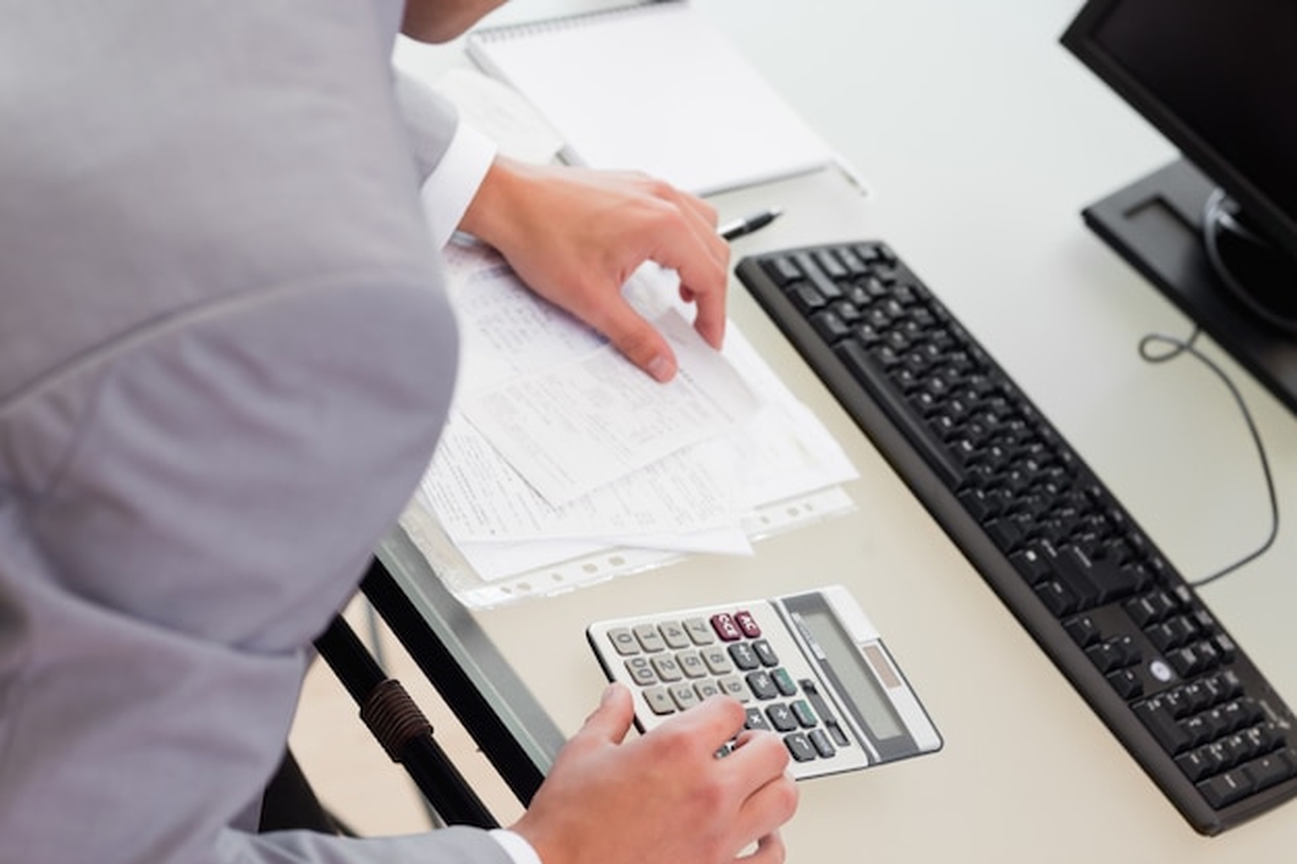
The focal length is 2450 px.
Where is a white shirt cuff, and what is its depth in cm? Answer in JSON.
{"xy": [456, 181], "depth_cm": 143.0}
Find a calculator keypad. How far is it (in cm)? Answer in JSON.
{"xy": [732, 674], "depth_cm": 129.6}
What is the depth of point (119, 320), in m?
0.911
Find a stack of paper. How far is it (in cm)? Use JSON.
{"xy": [601, 444], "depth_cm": 136.9}
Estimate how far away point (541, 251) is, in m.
1.427
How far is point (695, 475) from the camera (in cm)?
138.0
